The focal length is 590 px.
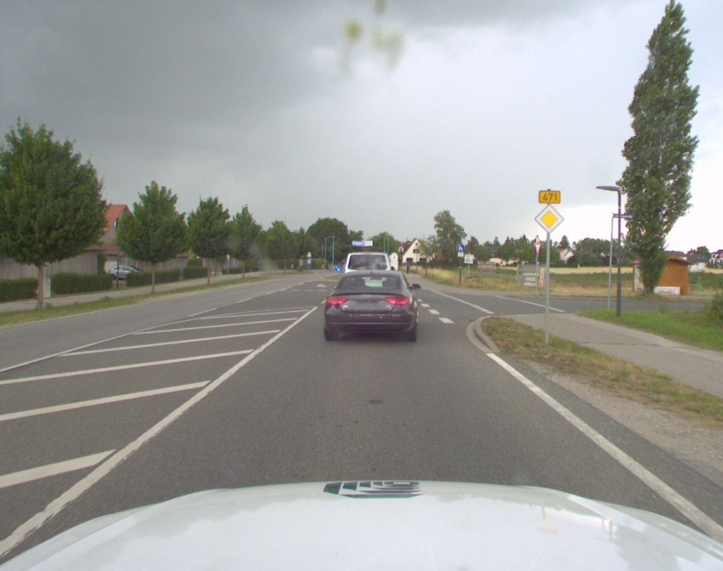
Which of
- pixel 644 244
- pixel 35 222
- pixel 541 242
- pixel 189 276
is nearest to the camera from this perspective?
pixel 35 222

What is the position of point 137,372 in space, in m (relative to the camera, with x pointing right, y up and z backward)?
(-3.20, -1.21, -8.44)

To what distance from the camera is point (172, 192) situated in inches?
1424

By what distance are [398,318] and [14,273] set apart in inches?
1345

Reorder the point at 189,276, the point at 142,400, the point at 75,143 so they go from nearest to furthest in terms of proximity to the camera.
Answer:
the point at 142,400 → the point at 75,143 → the point at 189,276

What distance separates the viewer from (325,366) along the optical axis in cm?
872

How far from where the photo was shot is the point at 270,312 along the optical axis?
1854 cm

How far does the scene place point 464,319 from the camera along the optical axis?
1621 cm

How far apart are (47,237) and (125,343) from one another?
14005 millimetres

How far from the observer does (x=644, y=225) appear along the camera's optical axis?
30.5 meters

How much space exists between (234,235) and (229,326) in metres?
34.5

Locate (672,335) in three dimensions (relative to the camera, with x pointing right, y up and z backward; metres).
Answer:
(7.33, -1.15, -13.89)

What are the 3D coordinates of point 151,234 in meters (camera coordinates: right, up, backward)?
(-12.32, 3.00, -34.28)

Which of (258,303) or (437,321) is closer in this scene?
(437,321)

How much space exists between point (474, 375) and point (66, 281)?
34.6m

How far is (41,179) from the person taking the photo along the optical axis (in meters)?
22.8

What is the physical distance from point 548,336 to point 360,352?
4611mm

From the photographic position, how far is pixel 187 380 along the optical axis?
7844mm

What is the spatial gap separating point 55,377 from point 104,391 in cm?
152

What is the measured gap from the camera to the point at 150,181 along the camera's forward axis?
36087 mm

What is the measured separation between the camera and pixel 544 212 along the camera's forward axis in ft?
36.8

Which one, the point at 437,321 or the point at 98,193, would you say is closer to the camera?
the point at 437,321
